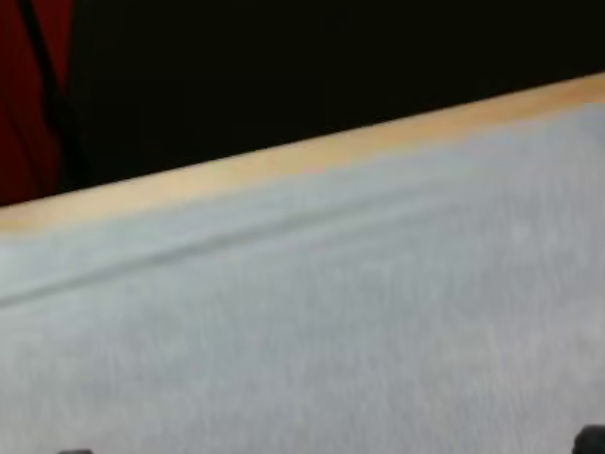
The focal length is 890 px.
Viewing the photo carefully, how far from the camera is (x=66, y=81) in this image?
1.231 meters

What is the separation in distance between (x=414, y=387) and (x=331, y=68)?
2.559ft

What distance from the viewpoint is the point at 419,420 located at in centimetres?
50.2

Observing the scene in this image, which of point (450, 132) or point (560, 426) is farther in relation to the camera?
point (450, 132)

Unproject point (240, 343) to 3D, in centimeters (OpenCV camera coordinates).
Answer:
(-4.1, 7.6, 58.0)

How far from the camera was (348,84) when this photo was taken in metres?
1.251

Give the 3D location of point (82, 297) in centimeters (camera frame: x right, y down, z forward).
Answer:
(-16.0, 5.1, 64.9)

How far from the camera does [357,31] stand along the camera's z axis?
1.214m

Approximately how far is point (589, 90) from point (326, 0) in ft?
1.599

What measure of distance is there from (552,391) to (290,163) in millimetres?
336

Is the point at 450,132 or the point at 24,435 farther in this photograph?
the point at 450,132

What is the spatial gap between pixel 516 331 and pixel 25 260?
1.249 feet

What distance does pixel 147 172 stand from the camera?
1302 mm

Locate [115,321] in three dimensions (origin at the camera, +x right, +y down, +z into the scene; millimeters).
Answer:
(-130, 65, 620)

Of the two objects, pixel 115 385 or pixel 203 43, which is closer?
pixel 115 385

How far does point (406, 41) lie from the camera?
1.225 m

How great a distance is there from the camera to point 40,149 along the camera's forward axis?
50.18 inches

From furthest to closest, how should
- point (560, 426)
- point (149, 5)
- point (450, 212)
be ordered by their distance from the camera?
point (149, 5)
point (450, 212)
point (560, 426)

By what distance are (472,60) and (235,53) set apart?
324mm

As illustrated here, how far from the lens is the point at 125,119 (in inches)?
49.68

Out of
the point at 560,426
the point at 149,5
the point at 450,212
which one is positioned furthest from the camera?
the point at 149,5

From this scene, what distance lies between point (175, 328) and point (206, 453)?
0.120 metres

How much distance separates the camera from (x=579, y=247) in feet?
2.003
